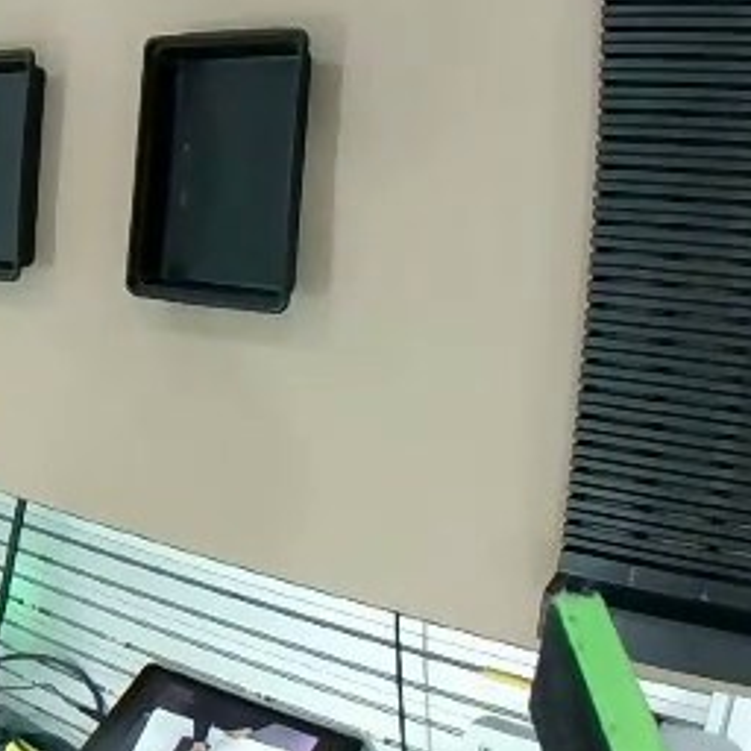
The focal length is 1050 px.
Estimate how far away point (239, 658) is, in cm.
93.1
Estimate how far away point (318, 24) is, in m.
0.695
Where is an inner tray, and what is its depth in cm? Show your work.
Position in the image: (224, 95)
Edges: (208, 307), (230, 32)
Apparent span = √((230 − 208)² + (307 − 32)²) = 276 px
True span ≈ 19.2 cm
Depth = focal length × true span / apparent span = 1050 × 19.2 / 276 = 73.0 cm
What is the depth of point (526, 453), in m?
0.624
